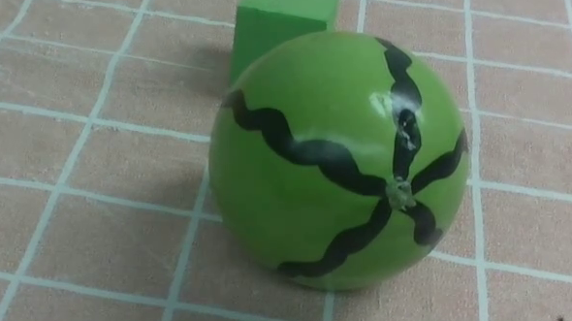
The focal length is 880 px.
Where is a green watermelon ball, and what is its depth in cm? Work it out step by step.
Position in the image: (336, 139)
Edges: (229, 92), (445, 229)
Span in pixels = sqrt((445 - 229)**2 + (229 - 92)**2) = 256 px
Physical span ~ 7.3 cm
Distance = focal length * physical span / span in pixels = 880 * 7.3 / 256 = 25.1 cm
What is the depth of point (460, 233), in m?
0.307
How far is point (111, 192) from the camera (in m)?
0.309
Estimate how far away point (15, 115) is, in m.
0.334
